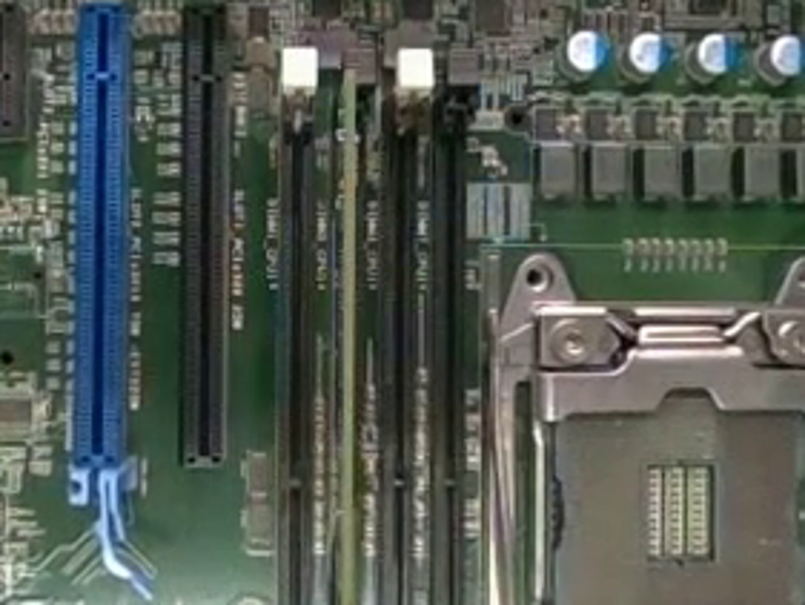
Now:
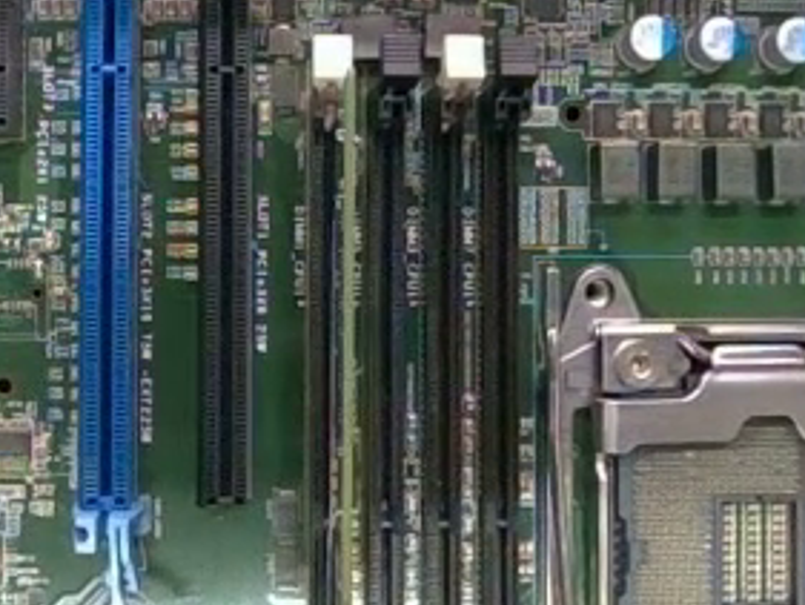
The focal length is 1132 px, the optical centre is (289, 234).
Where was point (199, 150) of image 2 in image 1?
[182, 149]
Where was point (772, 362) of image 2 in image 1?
[692, 341]
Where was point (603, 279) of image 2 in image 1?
[542, 266]
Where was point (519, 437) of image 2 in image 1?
[466, 406]
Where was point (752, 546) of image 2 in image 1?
[674, 505]
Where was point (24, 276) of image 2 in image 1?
[26, 260]
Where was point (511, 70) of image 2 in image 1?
[457, 79]
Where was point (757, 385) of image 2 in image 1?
[679, 361]
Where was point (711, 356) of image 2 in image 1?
[638, 335]
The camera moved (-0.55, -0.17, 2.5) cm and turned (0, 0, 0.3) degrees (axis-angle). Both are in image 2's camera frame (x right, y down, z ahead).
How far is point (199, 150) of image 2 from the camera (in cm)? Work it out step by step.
Match in image 1: (182, 149)
Lens distortion: small
Corrected for the turn = (182, 149) rotated by (0, 0, -0.3) degrees = (182, 150)
Parallax in x = 182 − 199 = -17 px
Pixels from centre = 182 − 289 = -107 px
Depth = (focal length × move right − pixels from centre × move ahead) / parallax = (1132 × (-0.55) − (-107) × 2.5) / (-17) = (-622.6 − (-267.5)) / (-17) = -355.1 / (-17) = 20.9 cm
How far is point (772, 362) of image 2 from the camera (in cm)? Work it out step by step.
Match in image 1: (692, 341)
Lens distortion: small
Corrected for the turn = (692, 341) rotated by (0, 0, -0.3) degrees = (693, 339)
Parallax in x = 693 − 772 = -79 px
Pixels from centre = 693 − 289 = 404 px
Depth = (focal length × move right − pixels from centre × move ahead) / parallax = (1132 × (-0.55) − 404 × 2.5) / (-79) = (-622.6 − 1010) / (-79) = -1632.6 / (-79) = 20.7 cm
